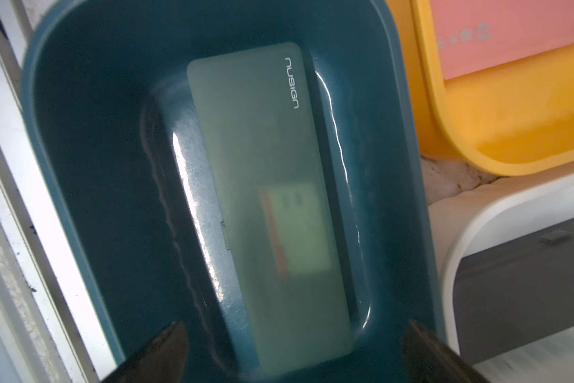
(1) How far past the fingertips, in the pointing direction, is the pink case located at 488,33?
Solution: Approximately 11.7 cm.
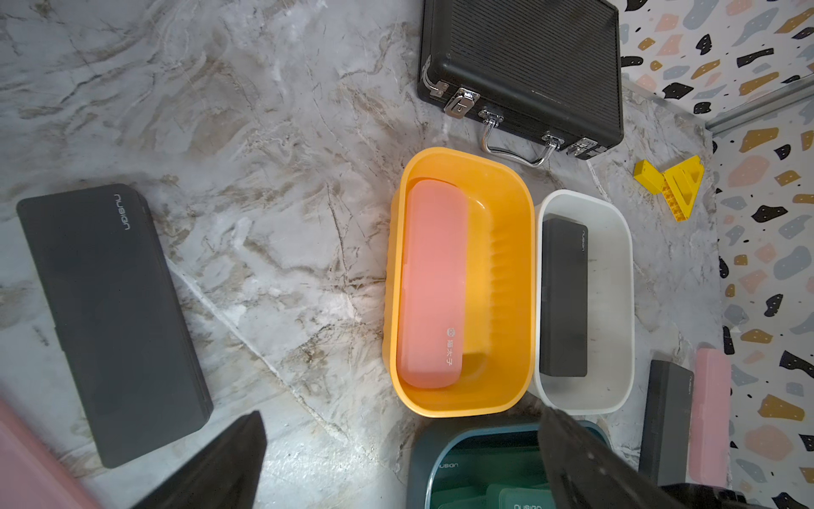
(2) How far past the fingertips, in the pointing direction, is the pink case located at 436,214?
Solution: Approximately 25.2 cm.
